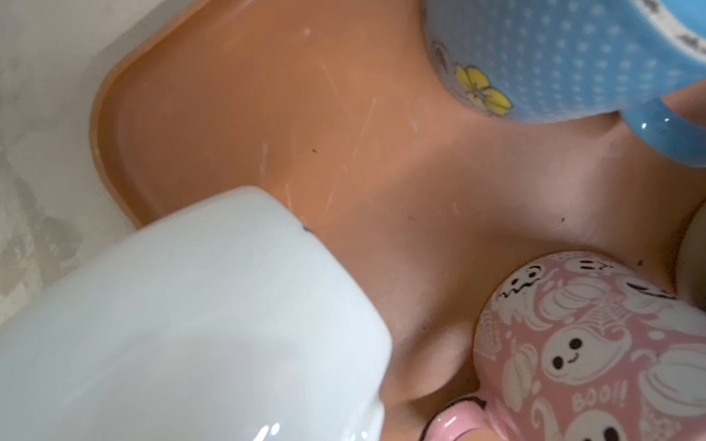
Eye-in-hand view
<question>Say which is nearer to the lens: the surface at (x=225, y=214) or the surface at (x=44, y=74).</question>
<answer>Closer: the surface at (x=225, y=214)</answer>
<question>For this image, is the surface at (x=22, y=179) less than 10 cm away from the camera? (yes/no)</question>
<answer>no</answer>
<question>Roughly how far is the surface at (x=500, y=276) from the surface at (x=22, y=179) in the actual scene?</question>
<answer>About 21.7 cm, straight-line.</answer>
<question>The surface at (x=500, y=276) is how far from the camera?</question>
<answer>Somewhere near 21.4 cm.</answer>
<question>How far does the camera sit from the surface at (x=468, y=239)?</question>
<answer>I'd estimate 20.9 cm.</answer>
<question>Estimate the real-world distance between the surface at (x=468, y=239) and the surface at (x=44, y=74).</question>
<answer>It's about 19.1 cm.</answer>
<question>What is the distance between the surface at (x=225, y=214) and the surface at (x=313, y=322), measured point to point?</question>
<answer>About 2.8 cm, straight-line.</answer>
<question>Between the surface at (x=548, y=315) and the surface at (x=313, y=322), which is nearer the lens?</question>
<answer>The surface at (x=313, y=322) is nearer the lens.</answer>
